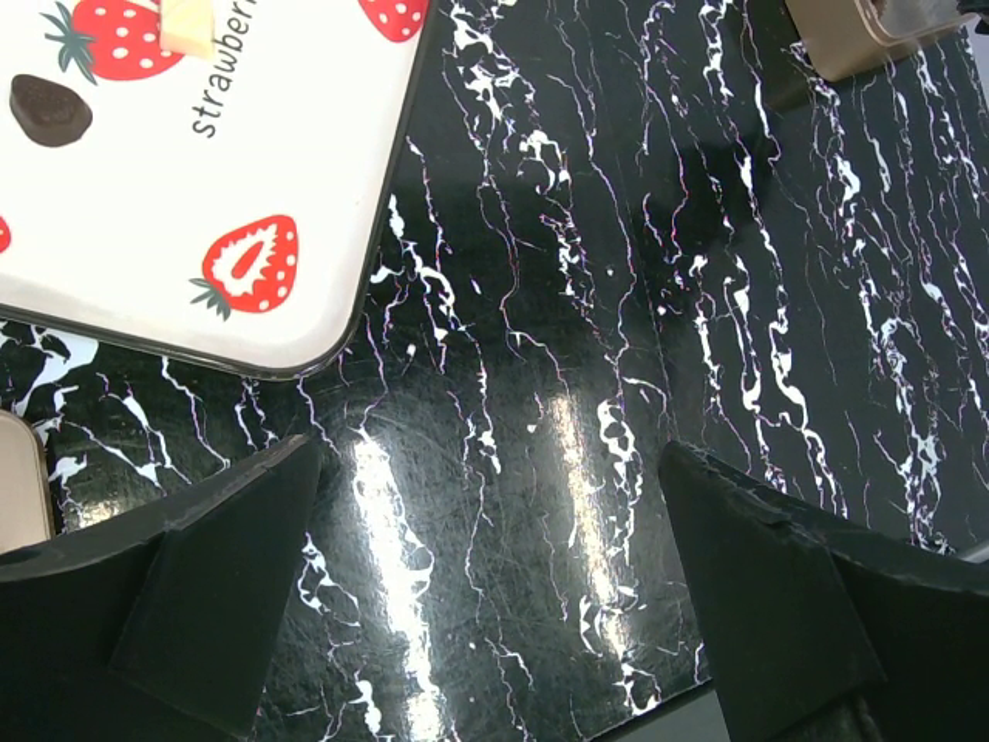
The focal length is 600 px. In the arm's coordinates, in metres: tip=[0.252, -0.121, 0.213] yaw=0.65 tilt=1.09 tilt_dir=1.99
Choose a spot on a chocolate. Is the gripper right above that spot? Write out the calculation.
Chocolate: at (53, 115)
Where the gripper would land: (347, 468)
Error right in the picture ≈ -0.155 m
Error up in the picture ≈ 0.169 m
Picture right, in the arm's axes = (cos(yaw), sin(yaw)) = (cos(0.65), sin(0.65)) = (0.796, 0.605)
Picture up, in the arm's axes = (-sin(yaw), cos(yaw)) = (-0.605, 0.796)
Move = error right * picture right + error up * picture up = -0.155 * (0.796, 0.605) + 0.169 * (-0.605, 0.796) = (-0.226, 0.041) m
Target = tip + move = (0.252, -0.121) + (-0.226, 0.041) = (0.026, -0.080) m
Distance to move = sqrt((-0.226)^2 + 0.041^2) = 0.230 m
Lined up (within 0.02 m)? 0.230 >= 0.02, so no
